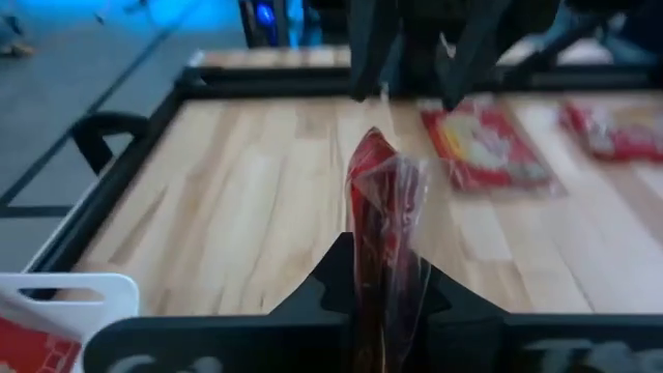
### Checking: how far is the spot at (429, 17) from my camera right now?
20.1 centimeters

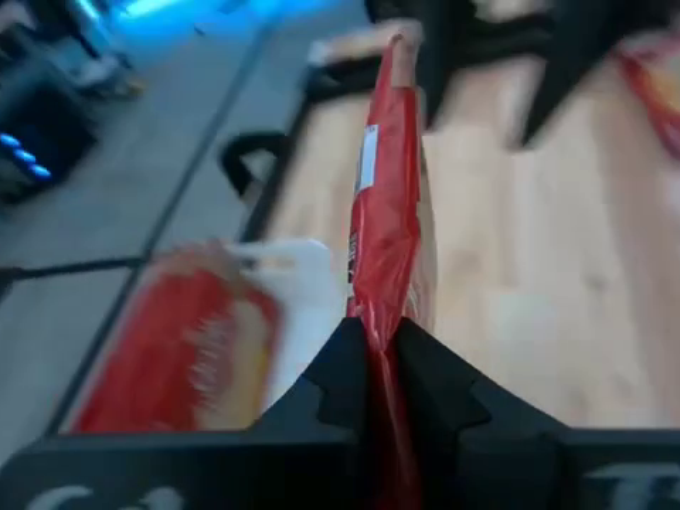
### Checking: how far is the spot at (318, 200) from my camera right now?
49.5 centimeters

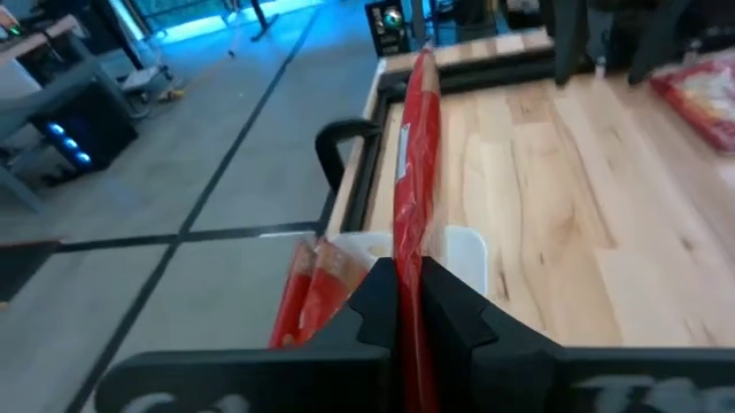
### Checking: how far is the spot at (536, 297) from my camera right now?
32.4 centimeters

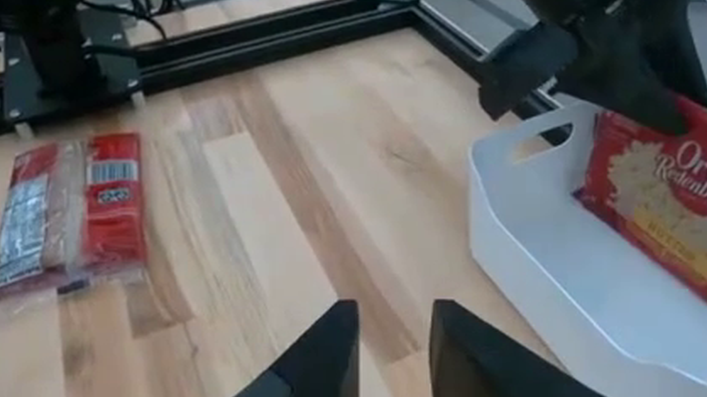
### Checking: how far is the spot at (219, 54) from my camera right now?
56.4 centimeters

